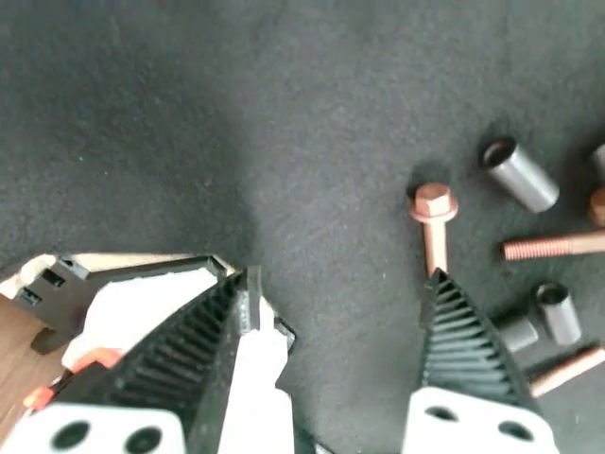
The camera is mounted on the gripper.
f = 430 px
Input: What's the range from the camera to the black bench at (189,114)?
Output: I'd estimate 0.17 meters.
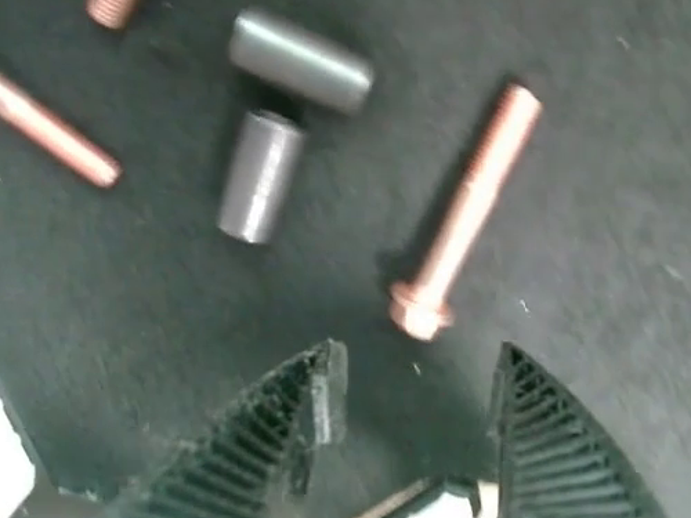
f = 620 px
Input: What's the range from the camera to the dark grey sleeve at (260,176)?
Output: I'd estimate 0.18 meters.
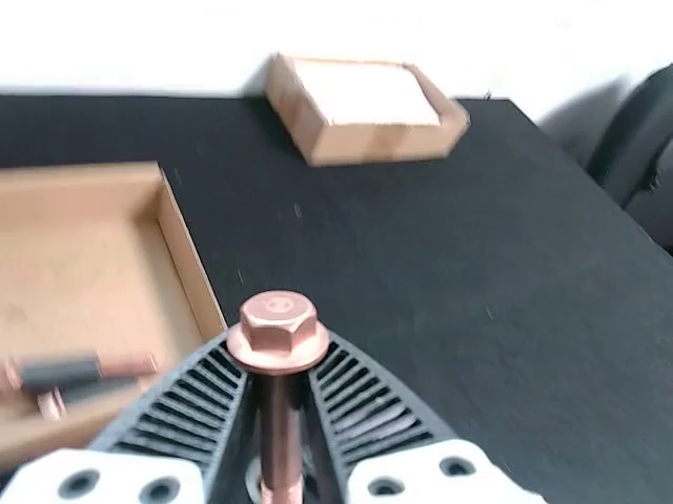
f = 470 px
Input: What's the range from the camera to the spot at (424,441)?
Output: I'd estimate 0.08 meters.
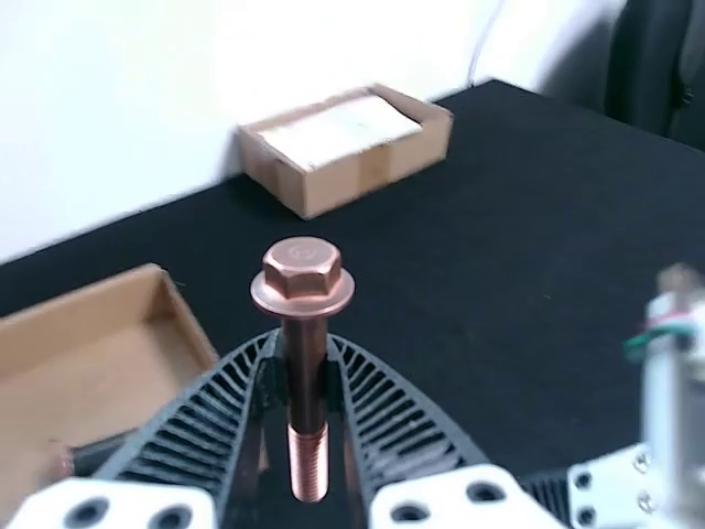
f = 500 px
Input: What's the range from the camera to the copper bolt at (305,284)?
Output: I'd estimate 0.10 meters.
